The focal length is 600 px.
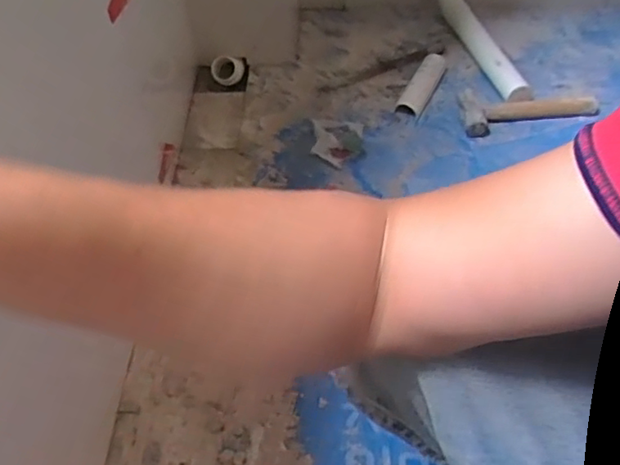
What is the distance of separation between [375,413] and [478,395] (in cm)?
11.4

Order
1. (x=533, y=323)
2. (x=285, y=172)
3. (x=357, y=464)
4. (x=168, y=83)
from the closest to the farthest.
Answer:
(x=533, y=323)
(x=357, y=464)
(x=285, y=172)
(x=168, y=83)

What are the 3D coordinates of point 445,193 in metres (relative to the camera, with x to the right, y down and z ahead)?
(0.075, -0.021, 0.329)

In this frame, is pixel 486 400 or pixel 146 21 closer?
pixel 486 400

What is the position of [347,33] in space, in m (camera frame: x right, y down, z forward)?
(0.080, -0.426, 1.280)

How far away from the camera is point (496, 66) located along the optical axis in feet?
3.75

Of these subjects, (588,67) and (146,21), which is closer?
(146,21)

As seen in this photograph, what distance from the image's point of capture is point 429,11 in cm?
131.7

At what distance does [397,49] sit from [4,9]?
29.81 inches

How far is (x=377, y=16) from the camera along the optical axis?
1.30 meters

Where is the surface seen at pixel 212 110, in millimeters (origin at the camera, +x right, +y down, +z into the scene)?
(-187, -234, 1141)

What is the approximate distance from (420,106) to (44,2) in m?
0.70

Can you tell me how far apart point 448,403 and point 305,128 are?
80.1cm

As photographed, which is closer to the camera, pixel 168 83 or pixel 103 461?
pixel 103 461

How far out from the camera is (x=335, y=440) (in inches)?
28.27

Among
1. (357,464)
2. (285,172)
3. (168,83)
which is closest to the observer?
(357,464)

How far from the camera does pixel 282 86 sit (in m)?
1.18

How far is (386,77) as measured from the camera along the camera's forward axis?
119.6 centimetres

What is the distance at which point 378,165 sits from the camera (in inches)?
41.10

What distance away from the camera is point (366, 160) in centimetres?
104.7

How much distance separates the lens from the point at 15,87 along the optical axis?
3.983 feet

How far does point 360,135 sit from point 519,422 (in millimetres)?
803
